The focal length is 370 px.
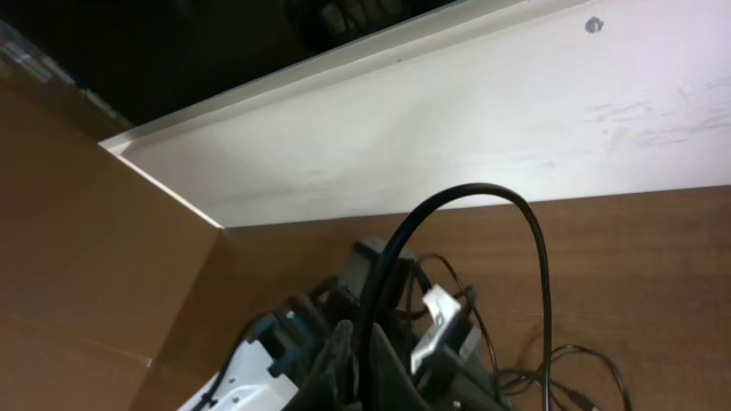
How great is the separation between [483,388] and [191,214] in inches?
39.08

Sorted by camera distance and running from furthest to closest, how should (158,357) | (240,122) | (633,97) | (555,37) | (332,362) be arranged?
(158,357)
(240,122)
(633,97)
(555,37)
(332,362)

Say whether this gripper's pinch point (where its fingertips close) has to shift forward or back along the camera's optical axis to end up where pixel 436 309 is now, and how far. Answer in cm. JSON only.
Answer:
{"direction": "forward", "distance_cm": 23.4}

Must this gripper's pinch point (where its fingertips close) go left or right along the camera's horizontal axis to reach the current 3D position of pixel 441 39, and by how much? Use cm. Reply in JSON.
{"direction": "right", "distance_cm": 10.5}

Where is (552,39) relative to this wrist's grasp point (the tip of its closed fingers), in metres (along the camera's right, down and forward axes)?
(0.234, -0.238, 0.356)

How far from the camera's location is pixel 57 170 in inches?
32.96

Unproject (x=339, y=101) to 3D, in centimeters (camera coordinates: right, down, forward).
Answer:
(-3.7, -17.2, 61.6)

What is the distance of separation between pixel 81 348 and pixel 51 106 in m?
0.559

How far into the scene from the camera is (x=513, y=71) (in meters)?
0.498

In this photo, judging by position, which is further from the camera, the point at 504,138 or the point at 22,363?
the point at 22,363

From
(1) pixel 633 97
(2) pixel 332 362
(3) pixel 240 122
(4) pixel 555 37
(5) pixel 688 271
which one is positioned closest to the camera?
(2) pixel 332 362

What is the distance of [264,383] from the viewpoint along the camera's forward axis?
1.040 feet

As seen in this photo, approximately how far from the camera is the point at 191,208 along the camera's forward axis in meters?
1.100

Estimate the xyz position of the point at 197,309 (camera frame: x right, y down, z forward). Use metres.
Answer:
(-0.450, 0.288, 1.006)

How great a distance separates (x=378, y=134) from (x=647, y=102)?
390mm

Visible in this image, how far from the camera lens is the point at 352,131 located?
674 millimetres

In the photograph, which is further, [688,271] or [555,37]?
[688,271]

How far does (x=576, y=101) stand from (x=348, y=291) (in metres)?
0.412

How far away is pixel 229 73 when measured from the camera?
29.95 inches

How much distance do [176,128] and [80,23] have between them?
304 millimetres

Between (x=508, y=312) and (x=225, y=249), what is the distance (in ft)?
2.701

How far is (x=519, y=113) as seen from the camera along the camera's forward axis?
55.4 cm

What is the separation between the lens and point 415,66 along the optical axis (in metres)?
0.528

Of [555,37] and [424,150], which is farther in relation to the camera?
[424,150]

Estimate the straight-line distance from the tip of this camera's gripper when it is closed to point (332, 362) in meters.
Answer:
0.026

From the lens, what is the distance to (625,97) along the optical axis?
490mm

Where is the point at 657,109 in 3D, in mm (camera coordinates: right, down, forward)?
(397, -128, 493)
